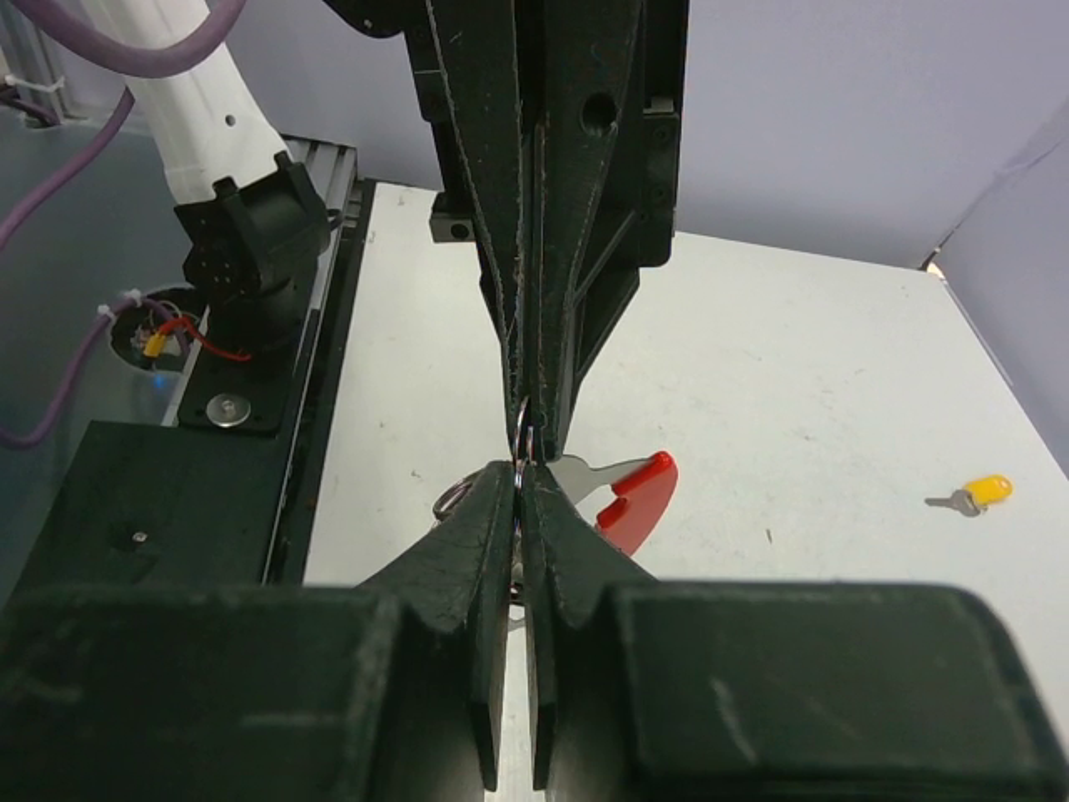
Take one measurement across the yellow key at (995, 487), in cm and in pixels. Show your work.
Physical size ≈ 4.2 cm
Endpoints: (970, 496), (1012, 483)
Apparent size = √((1012 − 970)² + (496 − 483)²) = 44 px
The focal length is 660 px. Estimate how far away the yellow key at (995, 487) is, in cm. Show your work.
Depth = focal length × physical size / apparent size = 660 × 4.2 / 44 = 63.0 cm
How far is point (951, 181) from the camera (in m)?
0.78
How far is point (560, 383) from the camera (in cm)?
15.6
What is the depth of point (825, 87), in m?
0.69
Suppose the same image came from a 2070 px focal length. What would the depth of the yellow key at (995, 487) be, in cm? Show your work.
Depth = focal length × physical size / apparent size = 2070 × 4.2 / 44 = 197.6 cm
